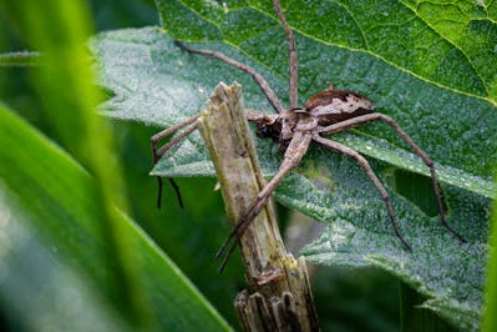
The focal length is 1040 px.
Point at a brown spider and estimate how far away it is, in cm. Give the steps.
Position in the image: (298, 130)
Edges: (176, 43), (465, 240)
Apparent span = √((465 - 176)² + (240 - 43)²) = 350 px
Real span ≈ 4.6 cm
Depth = focal length · real span / apparent span = 1040 · 4.6 / 350 = 13.7 cm
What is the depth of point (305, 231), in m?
0.177
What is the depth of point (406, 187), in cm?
13.6
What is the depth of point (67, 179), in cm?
11.2
